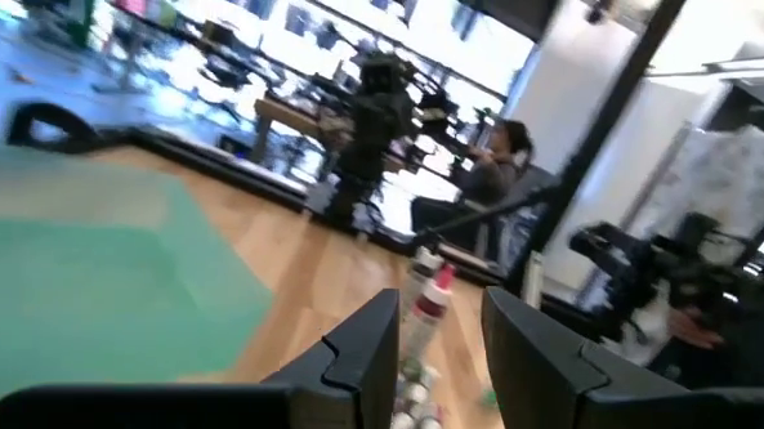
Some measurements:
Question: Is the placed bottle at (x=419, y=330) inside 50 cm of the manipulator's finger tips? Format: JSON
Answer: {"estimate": true}

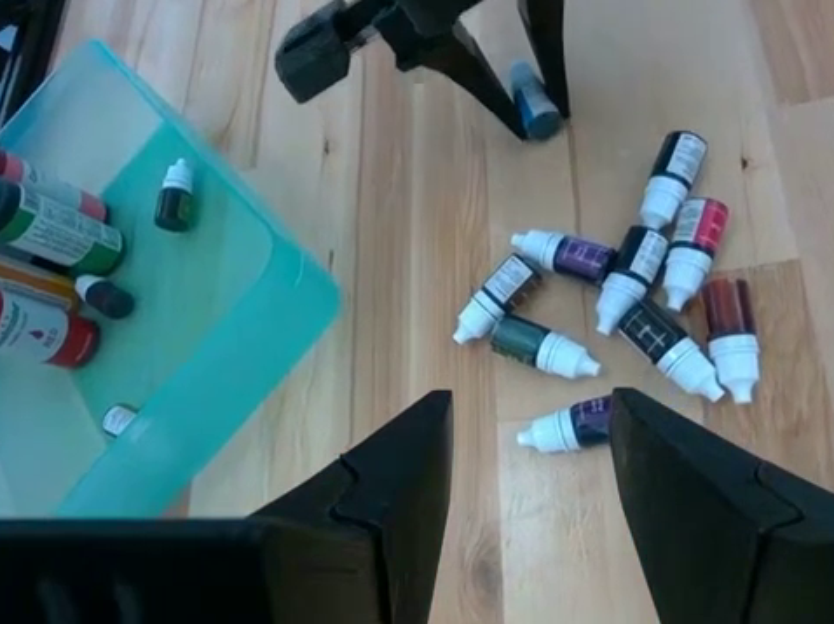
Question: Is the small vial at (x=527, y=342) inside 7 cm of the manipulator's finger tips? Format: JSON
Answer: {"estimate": false}

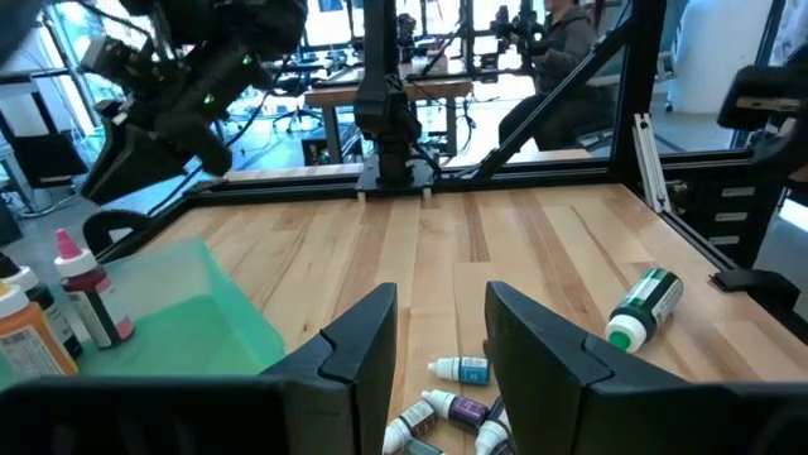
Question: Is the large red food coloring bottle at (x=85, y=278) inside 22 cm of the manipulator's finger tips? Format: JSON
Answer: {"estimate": false}

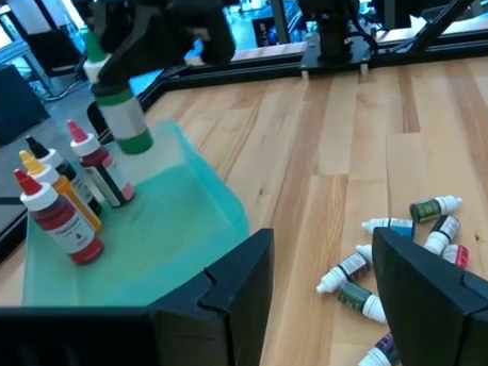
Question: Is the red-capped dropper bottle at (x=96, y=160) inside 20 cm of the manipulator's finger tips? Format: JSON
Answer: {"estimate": false}

